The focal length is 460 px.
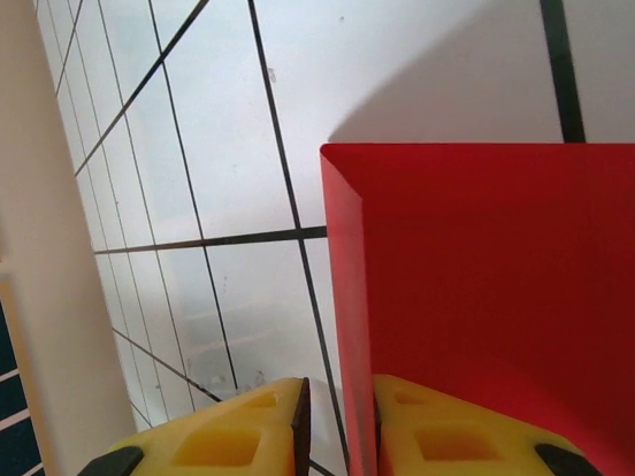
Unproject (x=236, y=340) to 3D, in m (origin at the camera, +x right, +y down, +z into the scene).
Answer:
(-0.042, 0.054, 0.239)

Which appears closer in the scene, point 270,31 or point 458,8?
point 458,8

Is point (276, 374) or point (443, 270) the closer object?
point (443, 270)

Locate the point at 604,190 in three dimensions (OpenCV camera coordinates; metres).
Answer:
(0.050, -0.008, 0.077)

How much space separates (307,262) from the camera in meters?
0.164

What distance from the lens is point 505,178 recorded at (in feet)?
0.300

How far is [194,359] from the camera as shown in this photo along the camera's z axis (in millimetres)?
312

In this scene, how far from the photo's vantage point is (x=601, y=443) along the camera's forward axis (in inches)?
3.45

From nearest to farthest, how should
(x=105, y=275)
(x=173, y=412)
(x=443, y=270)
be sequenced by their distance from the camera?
(x=443, y=270) < (x=173, y=412) < (x=105, y=275)

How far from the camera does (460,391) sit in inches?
4.42

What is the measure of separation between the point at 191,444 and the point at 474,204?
0.072m

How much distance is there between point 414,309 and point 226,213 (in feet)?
0.399

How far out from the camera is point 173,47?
0.735 ft

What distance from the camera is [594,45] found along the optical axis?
0.243ft

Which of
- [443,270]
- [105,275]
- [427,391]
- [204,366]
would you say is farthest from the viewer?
[105,275]

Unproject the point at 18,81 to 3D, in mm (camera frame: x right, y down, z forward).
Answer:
(-383, -201, 582)

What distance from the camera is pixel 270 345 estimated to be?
0.205 m

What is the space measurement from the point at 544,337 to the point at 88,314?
0.628m

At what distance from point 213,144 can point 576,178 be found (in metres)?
0.163

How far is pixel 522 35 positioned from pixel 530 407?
0.077 m

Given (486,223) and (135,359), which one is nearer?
(486,223)

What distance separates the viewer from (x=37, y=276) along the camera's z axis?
0.582 m
